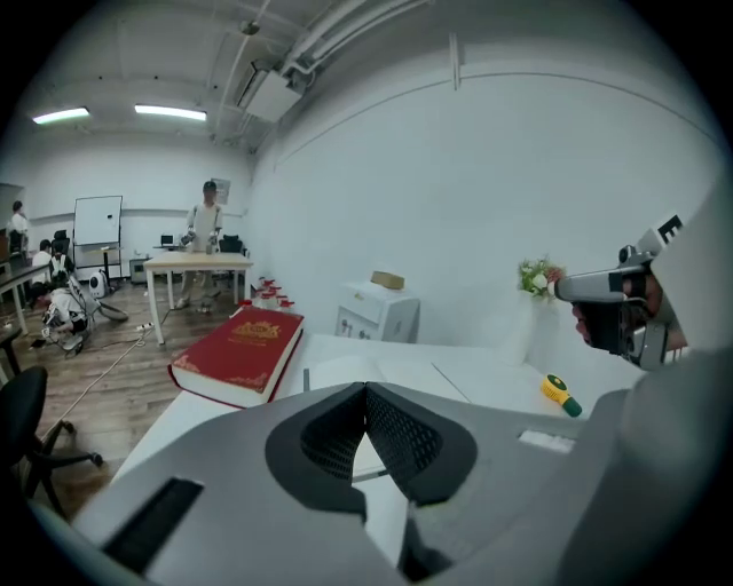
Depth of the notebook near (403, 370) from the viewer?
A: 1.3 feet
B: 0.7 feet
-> A: 1.3 feet
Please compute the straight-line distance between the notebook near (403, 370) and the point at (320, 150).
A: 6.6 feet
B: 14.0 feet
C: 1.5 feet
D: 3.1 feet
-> A: 6.6 feet
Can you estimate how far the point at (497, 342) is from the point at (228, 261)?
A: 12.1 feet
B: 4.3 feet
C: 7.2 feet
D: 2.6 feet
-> C: 7.2 feet
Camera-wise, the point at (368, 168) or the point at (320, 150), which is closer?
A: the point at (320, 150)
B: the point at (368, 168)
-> B: the point at (368, 168)
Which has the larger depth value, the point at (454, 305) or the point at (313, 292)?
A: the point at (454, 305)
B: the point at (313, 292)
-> B: the point at (313, 292)
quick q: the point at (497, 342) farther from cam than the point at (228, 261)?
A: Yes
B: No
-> B: No
